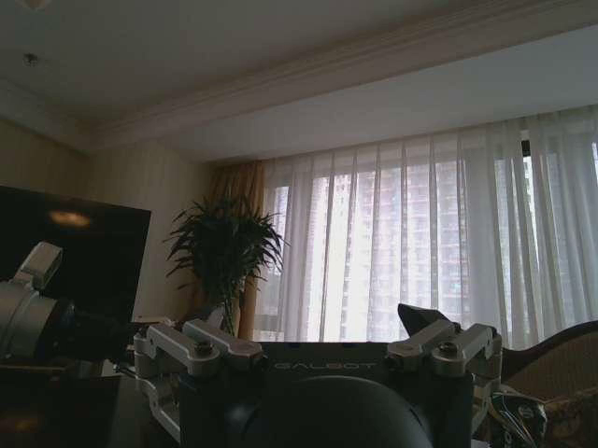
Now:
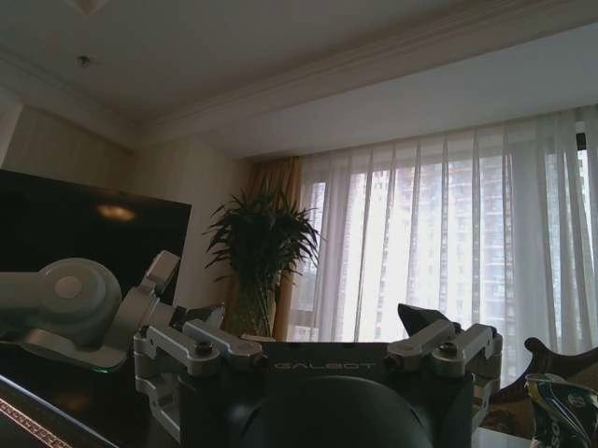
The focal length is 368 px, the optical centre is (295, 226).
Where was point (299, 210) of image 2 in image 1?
[262, 215]
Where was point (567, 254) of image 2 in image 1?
[516, 254]
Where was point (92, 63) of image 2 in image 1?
[39, 61]
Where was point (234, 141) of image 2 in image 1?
[195, 145]
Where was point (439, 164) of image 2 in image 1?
[398, 168]
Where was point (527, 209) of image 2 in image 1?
[480, 212]
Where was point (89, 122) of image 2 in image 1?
[37, 124]
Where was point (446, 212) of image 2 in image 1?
[405, 212]
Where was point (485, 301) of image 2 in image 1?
[443, 297]
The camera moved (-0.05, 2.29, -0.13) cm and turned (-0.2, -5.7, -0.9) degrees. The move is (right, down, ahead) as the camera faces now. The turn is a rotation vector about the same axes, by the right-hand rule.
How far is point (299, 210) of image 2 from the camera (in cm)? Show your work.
Same point in image 1: (262, 215)
Lens distortion: small
Without the rotation = (262, 215) rotated by (0.2, 5.7, 0.9) degrees = (299, 214)
Shift in y = 214 − 210 = 4 px, too small to triangulate
Estimated depth ≈ 306.9 cm
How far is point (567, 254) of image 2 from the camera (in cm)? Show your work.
Same point in image 1: (516, 254)
Lens distortion: small
Without the rotation = (516, 254) rotated by (0.2, 5.7, 0.9) degrees = (569, 259)
Shift in y = 259 − 254 = 5 px, too small to triangulate
Estimated depth ≈ 201.3 cm
